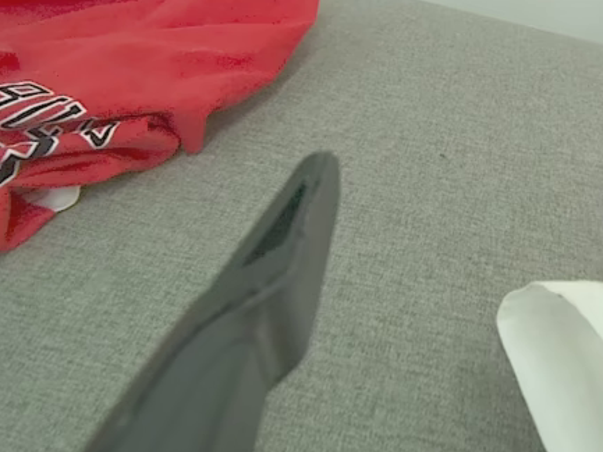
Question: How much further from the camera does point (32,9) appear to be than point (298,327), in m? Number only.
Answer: 0.233

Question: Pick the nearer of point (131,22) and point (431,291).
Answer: point (431,291)

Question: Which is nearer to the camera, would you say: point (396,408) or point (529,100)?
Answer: point (396,408)

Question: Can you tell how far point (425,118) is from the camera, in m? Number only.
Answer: 0.295

